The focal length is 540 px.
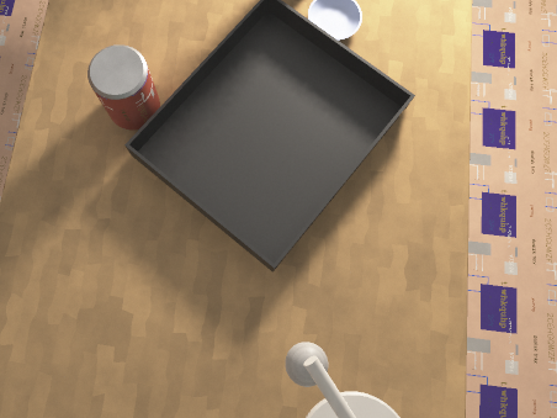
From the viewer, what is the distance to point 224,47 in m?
0.75

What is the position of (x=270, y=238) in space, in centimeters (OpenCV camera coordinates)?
(-1.1, 3.9, 71.4)

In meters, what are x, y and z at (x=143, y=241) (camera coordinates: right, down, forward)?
(-0.180, 0.043, 0.706)

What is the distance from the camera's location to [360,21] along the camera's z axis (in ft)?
2.55

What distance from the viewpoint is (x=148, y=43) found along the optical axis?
0.77m

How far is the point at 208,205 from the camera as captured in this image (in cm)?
71.9

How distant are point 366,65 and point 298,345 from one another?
41.3cm

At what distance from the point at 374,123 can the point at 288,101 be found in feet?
0.40

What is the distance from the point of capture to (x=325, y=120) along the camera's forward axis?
2.483ft

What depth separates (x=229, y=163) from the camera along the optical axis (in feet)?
2.41

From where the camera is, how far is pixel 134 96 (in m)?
0.65

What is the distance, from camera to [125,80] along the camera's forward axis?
63.9cm

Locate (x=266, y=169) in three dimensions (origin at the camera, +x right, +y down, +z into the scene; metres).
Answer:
(-0.017, -0.054, 0.736)

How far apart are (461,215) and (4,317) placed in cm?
61.6

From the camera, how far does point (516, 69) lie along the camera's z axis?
5.552 feet
